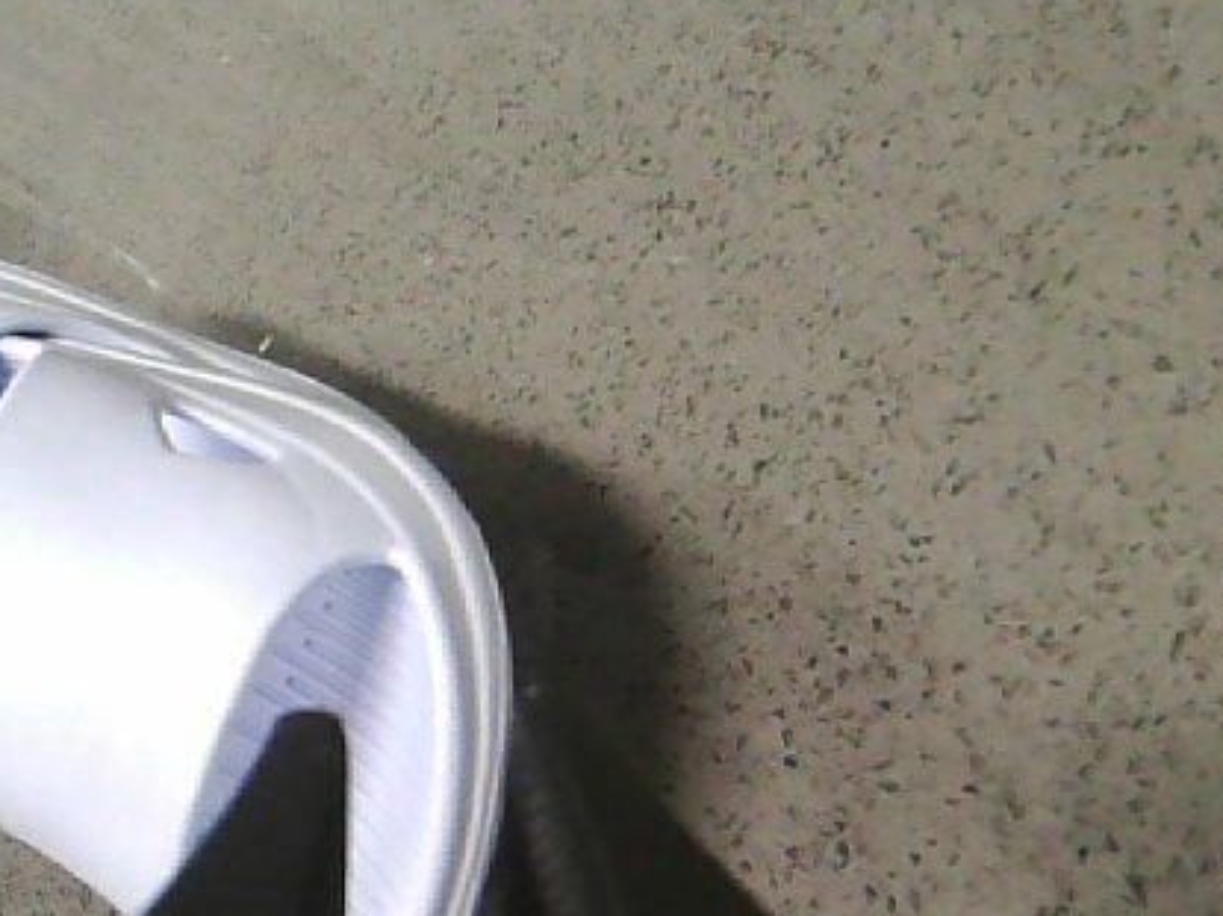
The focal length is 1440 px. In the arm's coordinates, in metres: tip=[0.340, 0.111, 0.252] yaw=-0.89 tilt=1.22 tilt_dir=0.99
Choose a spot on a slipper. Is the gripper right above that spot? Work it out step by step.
Slipper: pixel (113, 540)
Where the gripper would land: below the picture
Error right in the picture ≈ -0.101 m
Error up in the picture ≈ 0.101 m
Picture right, in the arm's axes = (cos(yaw), sin(yaw)) = (cos(-0.89), sin(-0.89)) = (0.629, -0.777)
Picture up, in the arm's axes = (-sin(yaw), cos(yaw)) = (0.777, 0.629)
Move = error right × picture right + error up × picture up = -0.101 × (0.629, -0.777) + 0.101 × (0.777, 0.629) = (0.015, 0.142) m
New position = tip + move = (0.340, 0.111) + (0.015, 0.142) = (0.355, 0.253) m
Distance to move = √(0.015² + 0.142²) = 0.143 m
Lined up (within 0.02 m)? 0.143 ≥ 0.02, so no
